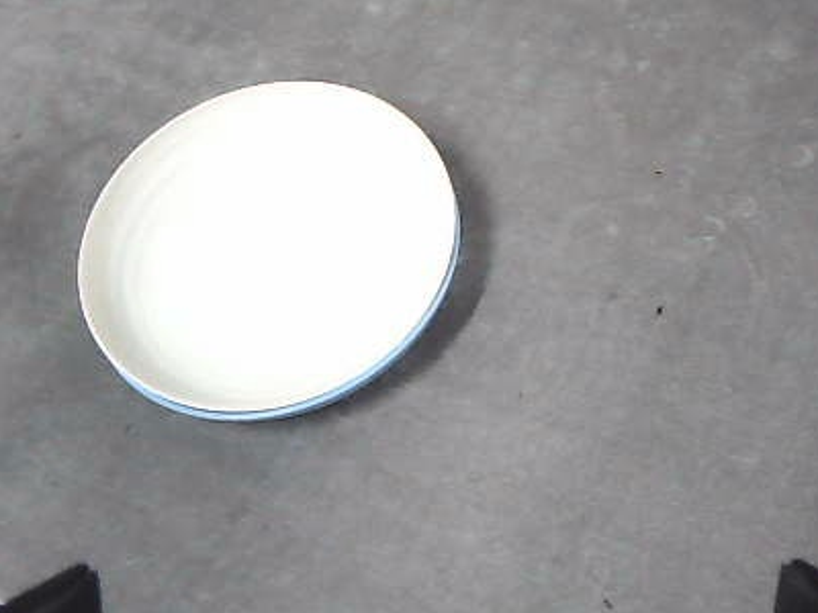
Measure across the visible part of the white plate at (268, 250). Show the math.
Physical size ≈ 19.9 cm
Edge pixels: (100, 344), (438, 157)
Apparent size = √((438 − 100)² + (344 − 157)²) = 386 px
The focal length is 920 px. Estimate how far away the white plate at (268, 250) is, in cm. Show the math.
Depth = focal length × physical size / apparent size = 920 × 19.9 / 386 = 47.4 cm
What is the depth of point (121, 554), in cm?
44.1
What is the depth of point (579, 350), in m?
0.447
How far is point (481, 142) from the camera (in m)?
0.528
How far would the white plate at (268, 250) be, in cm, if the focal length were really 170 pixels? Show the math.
Depth = focal length × physical size / apparent size = 170 × 19.9 / 386 = 8.8 cm
